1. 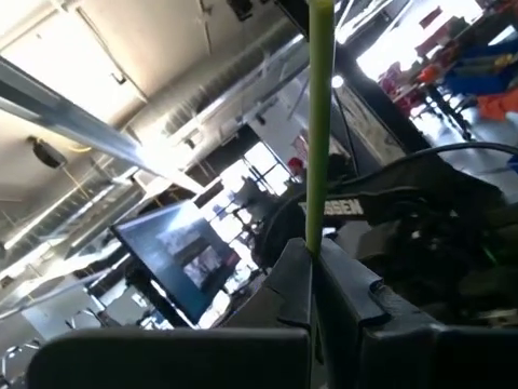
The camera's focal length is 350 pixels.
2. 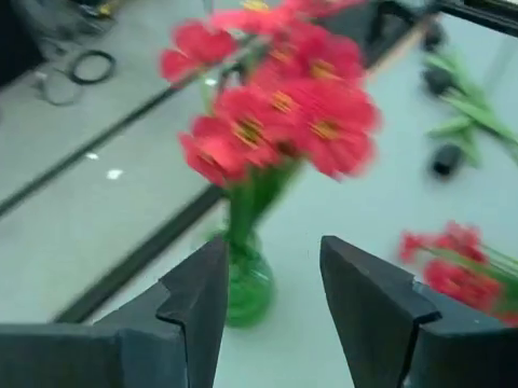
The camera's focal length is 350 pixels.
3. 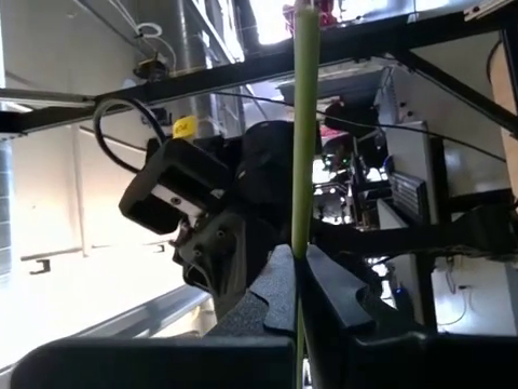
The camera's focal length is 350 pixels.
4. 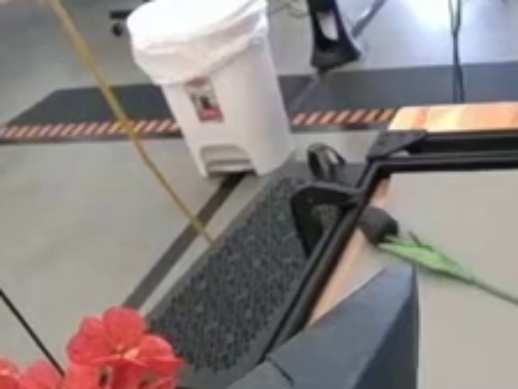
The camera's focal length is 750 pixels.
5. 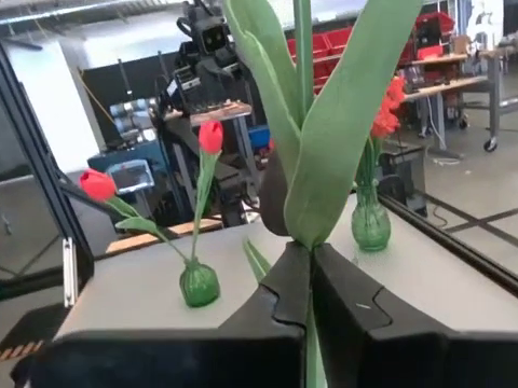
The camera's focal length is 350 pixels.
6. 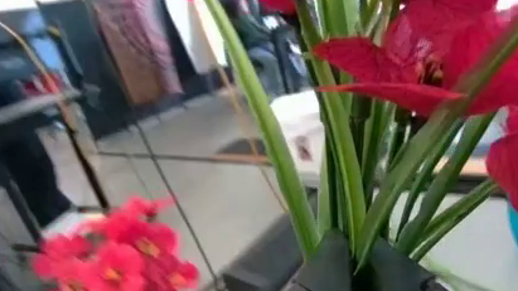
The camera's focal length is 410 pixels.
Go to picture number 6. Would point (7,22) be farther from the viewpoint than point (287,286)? yes
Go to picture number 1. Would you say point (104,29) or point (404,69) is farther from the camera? point (404,69)
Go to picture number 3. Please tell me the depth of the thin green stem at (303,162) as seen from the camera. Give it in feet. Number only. 0.3
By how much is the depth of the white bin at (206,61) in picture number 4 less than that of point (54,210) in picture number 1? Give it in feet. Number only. 5.1
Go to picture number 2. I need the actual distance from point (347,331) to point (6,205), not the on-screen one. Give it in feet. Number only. 5.8
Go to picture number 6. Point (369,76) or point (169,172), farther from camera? point (169,172)
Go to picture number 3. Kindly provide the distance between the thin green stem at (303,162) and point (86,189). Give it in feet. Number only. 10.1
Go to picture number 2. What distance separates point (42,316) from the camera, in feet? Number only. 3.9
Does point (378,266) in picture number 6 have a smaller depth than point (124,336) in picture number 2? no
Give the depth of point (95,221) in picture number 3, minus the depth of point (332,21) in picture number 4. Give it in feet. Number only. -1.9
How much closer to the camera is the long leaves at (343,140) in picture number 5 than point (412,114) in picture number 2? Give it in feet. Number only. 1.4
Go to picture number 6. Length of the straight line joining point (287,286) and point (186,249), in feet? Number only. 6.5
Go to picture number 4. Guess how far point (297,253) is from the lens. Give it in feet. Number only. 4.2
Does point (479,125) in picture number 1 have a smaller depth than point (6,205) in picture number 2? no
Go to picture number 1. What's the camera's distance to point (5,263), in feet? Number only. 13.4
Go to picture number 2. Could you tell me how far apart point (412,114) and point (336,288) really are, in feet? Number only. 1.6
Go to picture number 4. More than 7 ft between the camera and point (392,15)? yes
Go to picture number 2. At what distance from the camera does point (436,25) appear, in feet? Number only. 1.9
